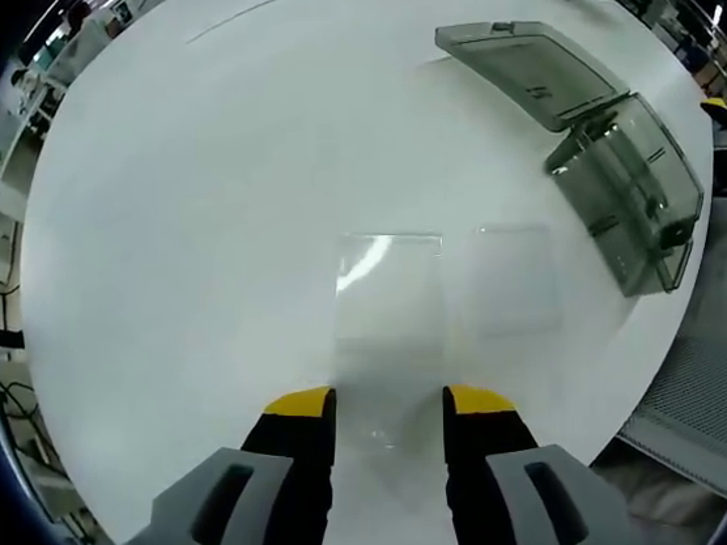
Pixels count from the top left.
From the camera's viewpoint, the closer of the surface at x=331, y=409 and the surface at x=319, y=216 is the surface at x=331, y=409.
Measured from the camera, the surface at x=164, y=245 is 14 centimeters away.
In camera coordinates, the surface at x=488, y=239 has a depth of 13 centimeters.
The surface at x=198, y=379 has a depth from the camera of 13 centimeters.
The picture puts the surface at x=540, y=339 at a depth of 12 centimeters.
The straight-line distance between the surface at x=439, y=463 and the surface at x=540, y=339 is 9 centimeters.
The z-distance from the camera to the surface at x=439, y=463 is 11 centimeters.
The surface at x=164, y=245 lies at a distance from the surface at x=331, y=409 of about 14 centimeters.
